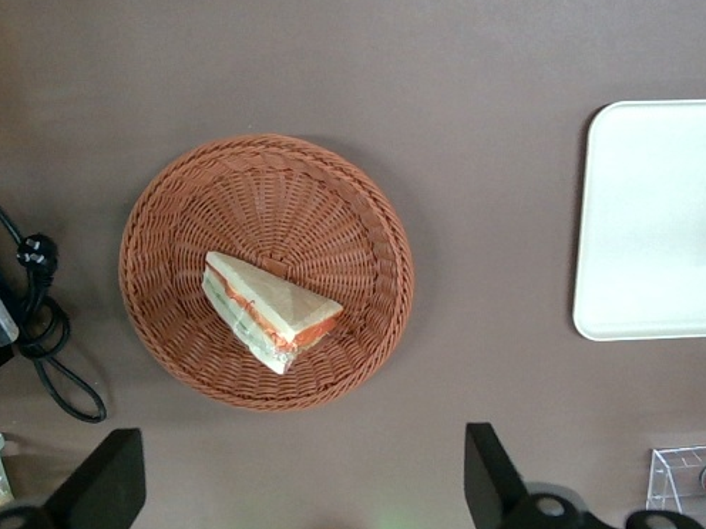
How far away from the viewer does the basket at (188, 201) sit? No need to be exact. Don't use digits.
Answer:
fifty-seven centimetres
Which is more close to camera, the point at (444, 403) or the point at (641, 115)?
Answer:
the point at (641, 115)
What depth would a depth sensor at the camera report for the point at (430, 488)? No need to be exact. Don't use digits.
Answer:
seventy centimetres
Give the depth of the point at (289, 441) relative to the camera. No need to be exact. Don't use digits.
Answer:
sixty-eight centimetres
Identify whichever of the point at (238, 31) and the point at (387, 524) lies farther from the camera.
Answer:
the point at (387, 524)
